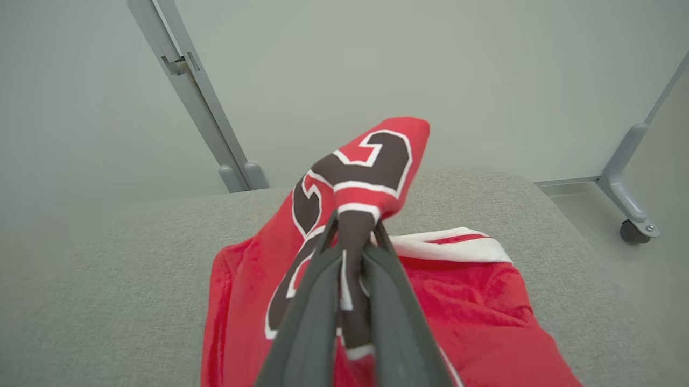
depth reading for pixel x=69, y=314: 10.4 inches
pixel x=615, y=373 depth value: 7.2 inches
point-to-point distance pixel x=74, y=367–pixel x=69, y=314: 2.7 inches
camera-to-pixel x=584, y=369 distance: 7.4 inches
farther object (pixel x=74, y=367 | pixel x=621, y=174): Pixel x=621, y=174
